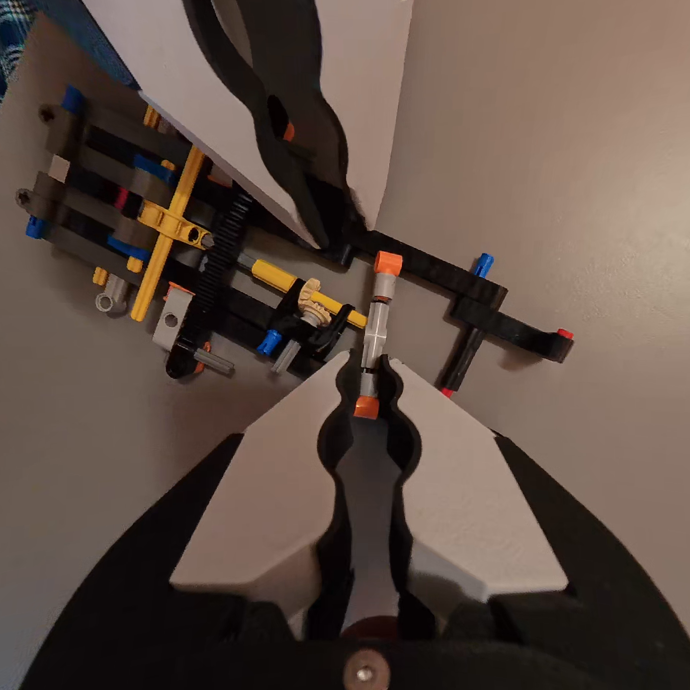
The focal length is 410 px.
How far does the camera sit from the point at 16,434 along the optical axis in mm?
207

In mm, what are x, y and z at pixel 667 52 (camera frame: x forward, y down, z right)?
(134, -91, 103)

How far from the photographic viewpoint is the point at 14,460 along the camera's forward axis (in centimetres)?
20.8

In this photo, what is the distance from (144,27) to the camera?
0.325ft

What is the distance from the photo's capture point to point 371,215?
143mm

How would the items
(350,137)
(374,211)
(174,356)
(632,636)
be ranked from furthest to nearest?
1. (174,356)
2. (374,211)
3. (350,137)
4. (632,636)

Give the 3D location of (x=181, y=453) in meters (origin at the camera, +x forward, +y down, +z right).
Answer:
(0.185, 0.051, -0.074)

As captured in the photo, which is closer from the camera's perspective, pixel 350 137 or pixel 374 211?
pixel 350 137

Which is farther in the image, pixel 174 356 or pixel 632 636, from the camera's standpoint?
pixel 174 356

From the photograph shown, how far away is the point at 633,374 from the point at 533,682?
5.11 inches

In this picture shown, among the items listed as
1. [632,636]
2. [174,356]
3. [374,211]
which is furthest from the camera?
[174,356]

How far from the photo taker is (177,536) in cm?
6.9

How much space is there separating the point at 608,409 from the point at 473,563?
0.111 meters

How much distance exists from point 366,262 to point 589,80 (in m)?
0.093

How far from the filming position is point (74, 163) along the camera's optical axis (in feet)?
0.566

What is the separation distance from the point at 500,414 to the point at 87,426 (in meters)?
0.187

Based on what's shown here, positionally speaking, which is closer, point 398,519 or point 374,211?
point 398,519

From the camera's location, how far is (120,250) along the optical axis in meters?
0.167

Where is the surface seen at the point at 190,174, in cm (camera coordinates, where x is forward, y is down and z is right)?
(15.6, -5.8, -5.3)

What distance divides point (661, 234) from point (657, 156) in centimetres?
2.5

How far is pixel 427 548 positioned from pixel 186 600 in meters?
0.039

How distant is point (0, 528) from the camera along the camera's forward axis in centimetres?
21.3

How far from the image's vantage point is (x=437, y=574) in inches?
2.48
